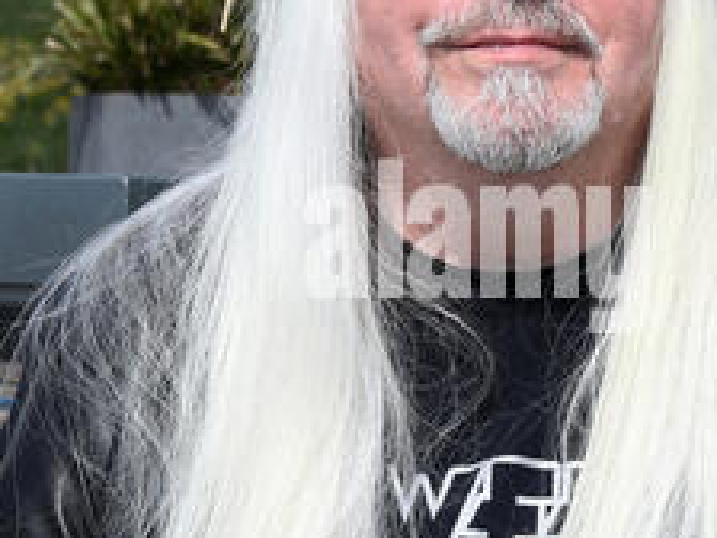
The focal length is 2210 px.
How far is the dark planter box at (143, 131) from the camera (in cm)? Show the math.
Endpoints: (69, 127), (228, 134)
Real size ≈ 32.5 cm
Size in pixels = √((228 − 69)² + (134 − 127)²) = 159 px
Depth = focal length × real size / size in pixels = 2210 × 32.5 / 159 = 451.7 cm
